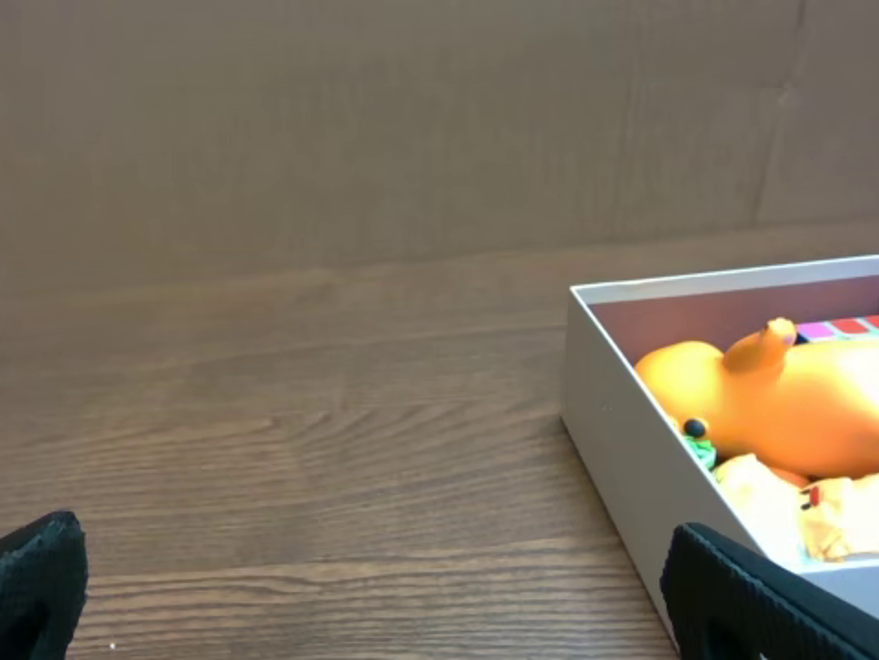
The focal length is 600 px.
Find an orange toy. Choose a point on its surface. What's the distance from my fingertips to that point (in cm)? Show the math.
Where the fingertips would meet: pixel (373, 542), depth: about 9.5 cm
Orange toy: pixel (806, 404), depth: about 26.5 cm
Ahead = object depth - fingertip depth = 26.5 - 9.5 = 17.0 cm
Right of the fingertips: about 19.3 cm
Down from the fingertips: about -0.1 cm
Distance = sqrt(ahead^2 + right^2 + down^2) = sqrt(17.0^2 + 19.3^2 + (-0.1)^2) = 25.7 cm
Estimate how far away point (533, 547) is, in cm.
29.2
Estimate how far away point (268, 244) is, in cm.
59.8
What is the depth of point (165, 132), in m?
0.54
